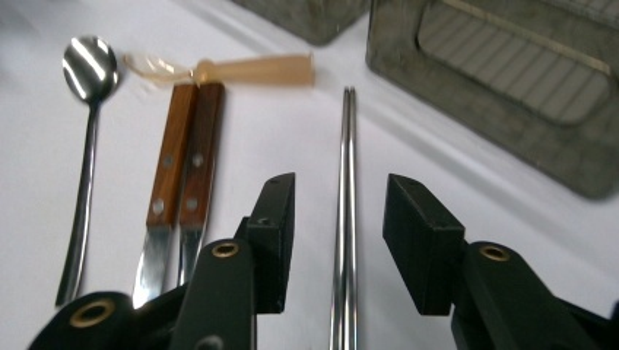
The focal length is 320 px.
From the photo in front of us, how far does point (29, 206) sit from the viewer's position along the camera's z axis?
7.13 inches

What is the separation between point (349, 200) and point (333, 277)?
1.57 inches

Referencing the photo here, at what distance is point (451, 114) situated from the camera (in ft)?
0.592

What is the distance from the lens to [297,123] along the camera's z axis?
192 millimetres

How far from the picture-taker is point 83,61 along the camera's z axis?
21.7 centimetres

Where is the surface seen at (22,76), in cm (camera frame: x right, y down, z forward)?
(-22.0, -7.6, 24.2)

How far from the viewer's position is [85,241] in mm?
165

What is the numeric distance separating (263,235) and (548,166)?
0.509ft

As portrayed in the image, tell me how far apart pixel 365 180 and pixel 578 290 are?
10.3 centimetres

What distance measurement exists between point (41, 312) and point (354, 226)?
154mm

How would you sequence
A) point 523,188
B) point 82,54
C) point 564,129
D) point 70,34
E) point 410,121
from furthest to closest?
point 70,34 → point 82,54 → point 410,121 → point 523,188 → point 564,129

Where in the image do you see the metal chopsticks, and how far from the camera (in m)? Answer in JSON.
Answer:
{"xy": [345, 218], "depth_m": 0.159}

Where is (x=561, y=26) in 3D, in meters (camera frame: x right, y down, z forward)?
(0.092, -0.054, 0.114)

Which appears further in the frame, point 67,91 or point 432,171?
point 67,91

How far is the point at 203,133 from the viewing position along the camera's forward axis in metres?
0.183

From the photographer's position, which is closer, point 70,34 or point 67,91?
point 67,91

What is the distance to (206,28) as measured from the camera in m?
0.248

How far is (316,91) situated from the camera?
0.204 m
